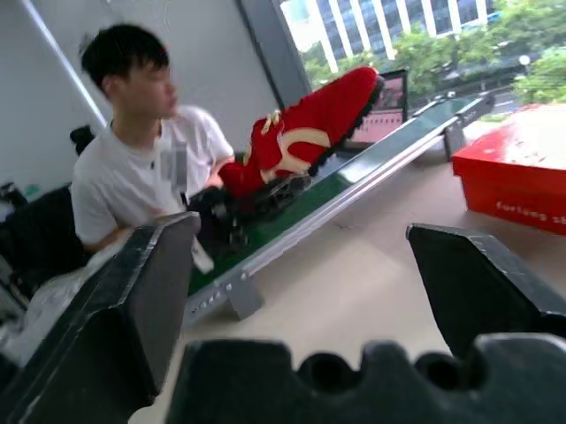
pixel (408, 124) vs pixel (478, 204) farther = pixel (408, 124)
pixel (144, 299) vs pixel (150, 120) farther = pixel (150, 120)
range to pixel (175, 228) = 0.087 m
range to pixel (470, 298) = 0.074 m
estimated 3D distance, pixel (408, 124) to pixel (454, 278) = 0.459 m
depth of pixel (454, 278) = 0.080 m
